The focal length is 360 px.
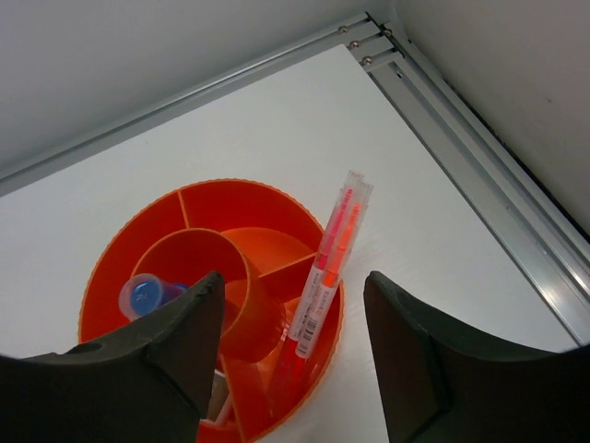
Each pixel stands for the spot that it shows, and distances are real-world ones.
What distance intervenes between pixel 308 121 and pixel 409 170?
111 millimetres

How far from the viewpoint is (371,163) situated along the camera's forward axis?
32.8 cm

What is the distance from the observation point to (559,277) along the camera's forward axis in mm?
276

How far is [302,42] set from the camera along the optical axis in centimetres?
42.7

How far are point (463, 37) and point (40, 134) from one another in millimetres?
465

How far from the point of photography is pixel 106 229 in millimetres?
336

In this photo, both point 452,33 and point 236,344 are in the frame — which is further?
point 452,33

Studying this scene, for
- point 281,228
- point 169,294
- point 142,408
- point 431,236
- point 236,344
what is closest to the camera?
point 142,408

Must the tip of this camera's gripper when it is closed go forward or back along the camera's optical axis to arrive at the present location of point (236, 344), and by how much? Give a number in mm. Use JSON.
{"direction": "forward", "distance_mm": 33}

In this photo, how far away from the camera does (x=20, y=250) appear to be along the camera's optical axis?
0.340m

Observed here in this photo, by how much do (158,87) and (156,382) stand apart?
16.22 inches

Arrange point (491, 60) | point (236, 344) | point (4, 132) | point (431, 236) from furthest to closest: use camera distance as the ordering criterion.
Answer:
point (4, 132) → point (491, 60) → point (431, 236) → point (236, 344)

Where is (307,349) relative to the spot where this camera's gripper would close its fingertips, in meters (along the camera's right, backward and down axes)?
(0.006, -0.048, 0.045)

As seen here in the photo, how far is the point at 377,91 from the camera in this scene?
36.1cm

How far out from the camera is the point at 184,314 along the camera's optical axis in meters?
0.098

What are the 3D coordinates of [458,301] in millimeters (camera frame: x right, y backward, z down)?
(118, -269, 57)

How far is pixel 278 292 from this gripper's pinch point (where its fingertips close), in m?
0.079

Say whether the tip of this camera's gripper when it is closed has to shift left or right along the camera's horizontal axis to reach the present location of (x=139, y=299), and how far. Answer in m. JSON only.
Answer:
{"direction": "left", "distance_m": 0.057}

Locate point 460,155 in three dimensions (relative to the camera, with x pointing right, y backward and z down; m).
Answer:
(0.149, -0.335, -0.064)

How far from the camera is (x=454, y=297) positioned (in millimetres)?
270

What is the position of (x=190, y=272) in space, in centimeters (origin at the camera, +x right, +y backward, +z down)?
(-6.2, -20.5, 2.8)

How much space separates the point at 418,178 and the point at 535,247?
10.7 centimetres

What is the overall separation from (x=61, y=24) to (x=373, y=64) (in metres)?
0.309

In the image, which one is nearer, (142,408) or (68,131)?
(142,408)

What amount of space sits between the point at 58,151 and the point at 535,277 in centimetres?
48.6

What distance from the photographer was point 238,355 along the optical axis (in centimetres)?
19.5

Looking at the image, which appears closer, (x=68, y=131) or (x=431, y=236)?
(x=431, y=236)
